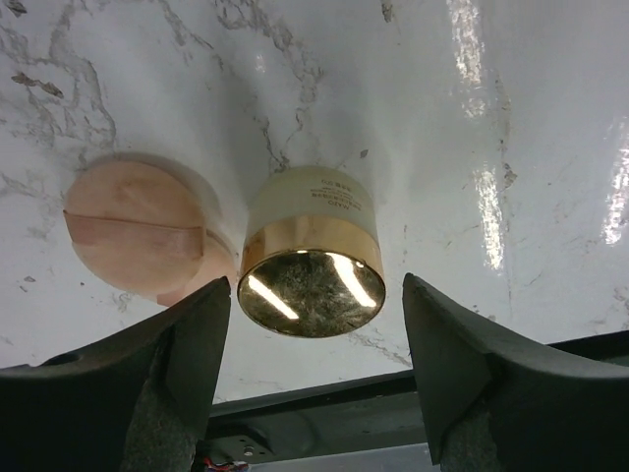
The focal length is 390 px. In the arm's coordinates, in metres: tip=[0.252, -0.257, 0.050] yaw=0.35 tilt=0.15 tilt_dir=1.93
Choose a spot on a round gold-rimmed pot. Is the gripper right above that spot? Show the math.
Round gold-rimmed pot: pixel (312, 285)
Spot straight below the gripper: (315, 285)
Offset right in the image ≈ -0.001 m
Offset up in the image ≈ 0.008 m
Image right, in the arm's axes = (cos(yaw), sin(yaw)) = (cos(0.35), sin(0.35)) = (0.939, 0.343)
Image up, in the arm's axes = (-sin(yaw), cos(yaw)) = (-0.343, 0.939)
Move = offset right × image right + offset up × image up = -0.001 × (0.939, 0.343) + 0.008 × (-0.343, 0.939) = (-0.004, 0.007) m
Goal = tip + move = (0.252, -0.257) + (-0.004, 0.007) = (0.248, -0.250) m
Distance to move = √((-0.004)² + 0.007²) = 0.008 m
Lined up (within 0.02 m)? 0.008 < 0.02, so yes
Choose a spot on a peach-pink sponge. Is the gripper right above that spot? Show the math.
Peach-pink sponge: pixel (139, 231)
Spot straight below the gripper: (315, 285)
Offset right in the image ≈ -0.072 m
Offset up in the image ≈ 0.012 m
Image right, in the arm's axes = (cos(yaw), sin(yaw)) = (cos(0.35), sin(0.35)) = (0.939, 0.343)
Image up, in the arm's axes = (-sin(yaw), cos(yaw)) = (-0.343, 0.939)
Move = offset right × image right + offset up × image up = -0.072 × (0.939, 0.343) + 0.012 × (-0.343, 0.939) = (-0.072, -0.013) m
Goal = tip + move = (0.252, -0.257) + (-0.072, -0.013) = (0.180, -0.270) m
Distance to move = √((-0.072)² + (-0.013)²) = 0.073 m
Lined up (within 0.02 m)? 0.073 ≥ 0.02, so no
